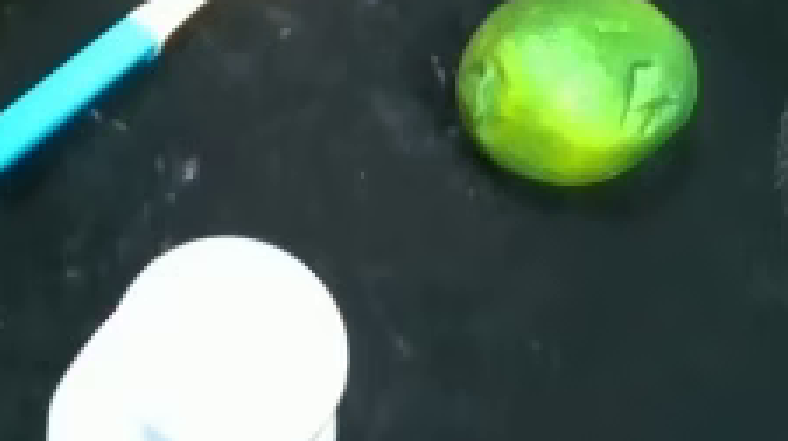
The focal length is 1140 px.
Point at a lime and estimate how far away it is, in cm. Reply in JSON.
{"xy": [583, 78], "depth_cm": 34.8}
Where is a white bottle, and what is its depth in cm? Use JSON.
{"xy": [187, 421], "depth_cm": 18.3}
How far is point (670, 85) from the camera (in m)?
0.358
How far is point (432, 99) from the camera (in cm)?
39.9
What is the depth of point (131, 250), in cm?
34.9
